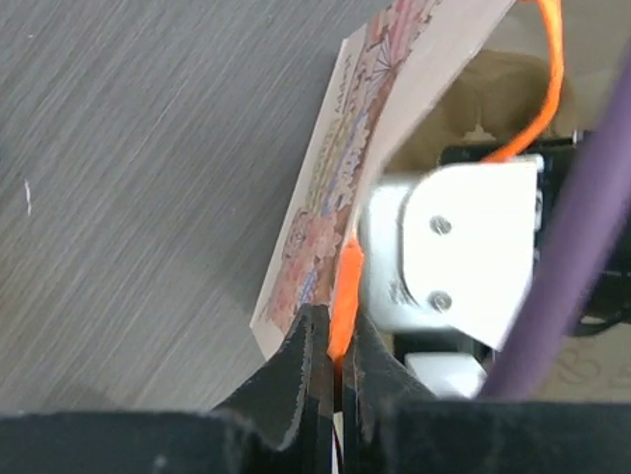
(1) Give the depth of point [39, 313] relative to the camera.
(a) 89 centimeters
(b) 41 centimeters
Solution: b
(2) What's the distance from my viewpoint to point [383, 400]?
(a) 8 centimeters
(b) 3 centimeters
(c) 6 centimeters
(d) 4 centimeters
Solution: a
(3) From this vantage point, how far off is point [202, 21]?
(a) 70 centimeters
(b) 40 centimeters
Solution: b
